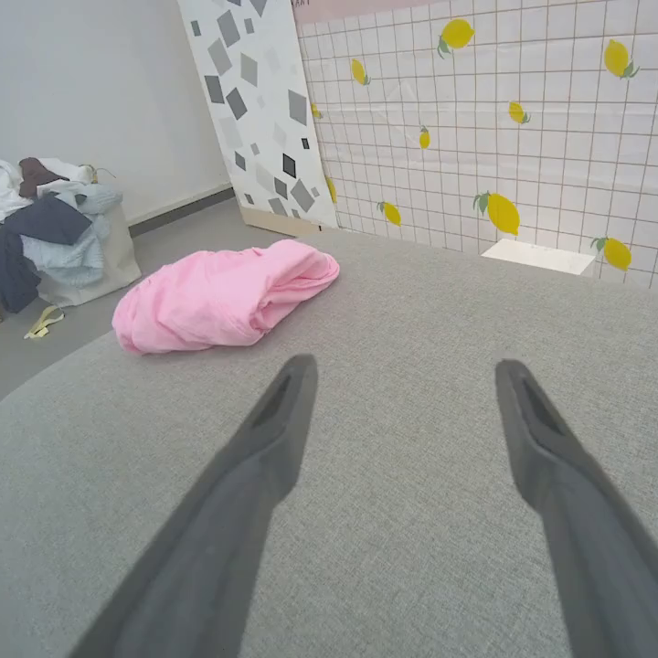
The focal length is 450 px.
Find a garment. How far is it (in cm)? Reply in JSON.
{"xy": [217, 298], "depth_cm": 38.4}
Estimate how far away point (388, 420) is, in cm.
31.6
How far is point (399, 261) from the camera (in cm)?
53.5
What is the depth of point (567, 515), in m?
0.072
